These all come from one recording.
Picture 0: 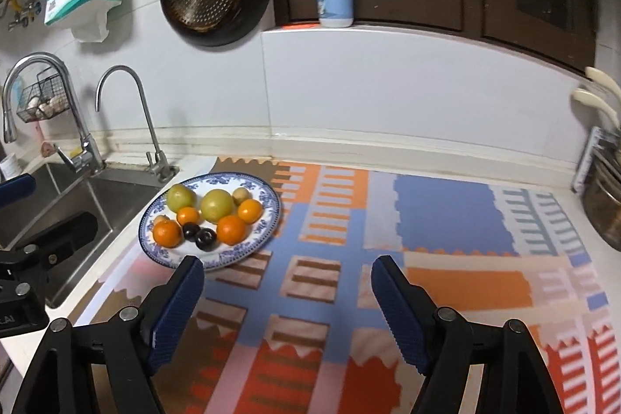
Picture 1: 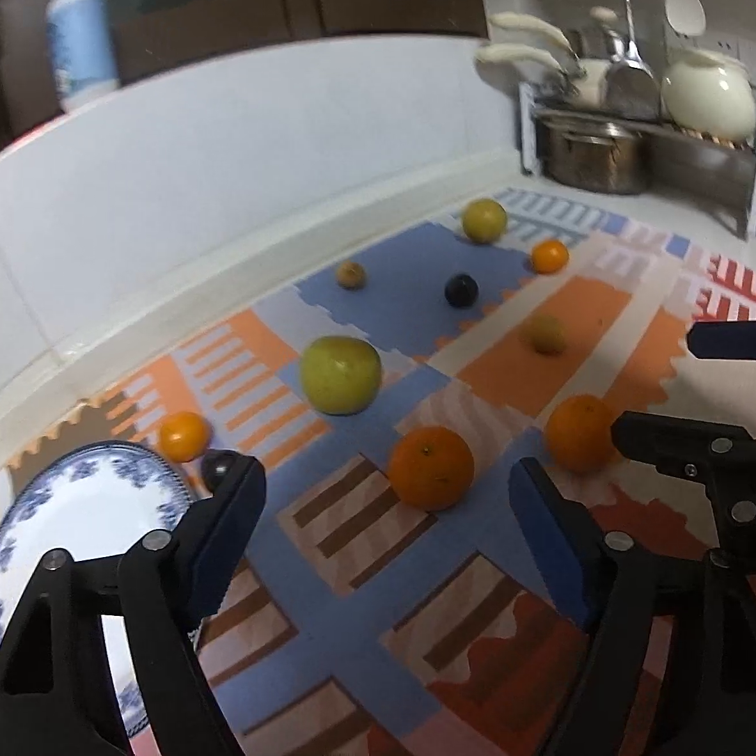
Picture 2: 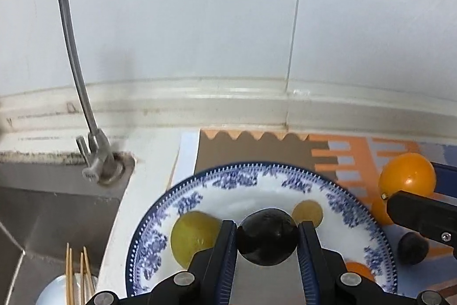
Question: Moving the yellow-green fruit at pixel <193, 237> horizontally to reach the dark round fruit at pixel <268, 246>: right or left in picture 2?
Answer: right

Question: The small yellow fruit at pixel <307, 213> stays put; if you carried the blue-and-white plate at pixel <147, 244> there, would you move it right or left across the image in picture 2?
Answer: right

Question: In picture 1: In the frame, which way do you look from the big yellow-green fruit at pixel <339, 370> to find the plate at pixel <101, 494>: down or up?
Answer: down

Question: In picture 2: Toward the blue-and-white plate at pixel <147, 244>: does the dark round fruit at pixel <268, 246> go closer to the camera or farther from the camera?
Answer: farther

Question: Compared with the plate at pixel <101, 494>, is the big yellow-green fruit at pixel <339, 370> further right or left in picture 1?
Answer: right

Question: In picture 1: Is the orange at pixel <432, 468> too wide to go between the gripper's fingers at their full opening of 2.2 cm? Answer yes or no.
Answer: yes

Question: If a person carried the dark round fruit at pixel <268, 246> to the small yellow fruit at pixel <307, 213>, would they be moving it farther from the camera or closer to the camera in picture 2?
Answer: farther

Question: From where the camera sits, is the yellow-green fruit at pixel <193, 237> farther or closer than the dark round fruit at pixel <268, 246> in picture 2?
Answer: farther

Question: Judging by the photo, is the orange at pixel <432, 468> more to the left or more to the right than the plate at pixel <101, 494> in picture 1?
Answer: right

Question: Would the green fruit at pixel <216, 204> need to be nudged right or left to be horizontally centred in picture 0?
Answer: right

